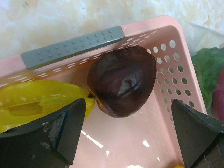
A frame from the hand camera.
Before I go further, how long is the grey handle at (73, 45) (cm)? It's 7.8 cm long.
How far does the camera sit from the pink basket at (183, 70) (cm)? Roughly 17.0 cm.
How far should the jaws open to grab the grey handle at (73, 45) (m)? 0.012 m wide.
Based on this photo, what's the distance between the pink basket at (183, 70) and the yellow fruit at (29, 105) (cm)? Straight line: 15.7 cm.
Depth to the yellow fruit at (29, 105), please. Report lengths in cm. 13.1 cm or so.
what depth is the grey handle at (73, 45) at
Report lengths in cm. That's 11.5 cm.
